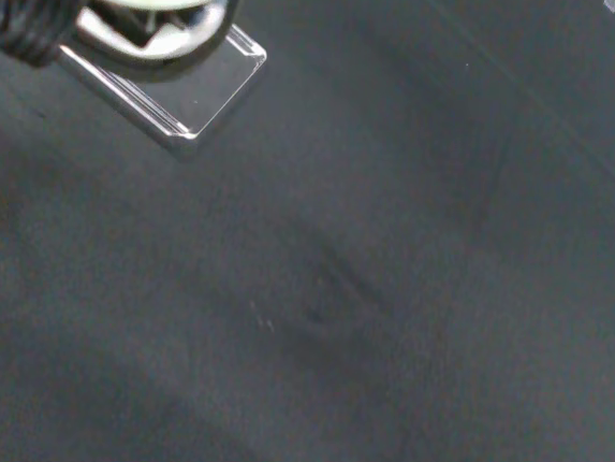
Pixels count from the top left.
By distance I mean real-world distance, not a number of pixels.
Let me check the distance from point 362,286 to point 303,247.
4.3 centimeters
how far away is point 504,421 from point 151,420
22.0 centimeters
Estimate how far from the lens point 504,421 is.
39.6 centimeters
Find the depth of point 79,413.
27.3 centimeters
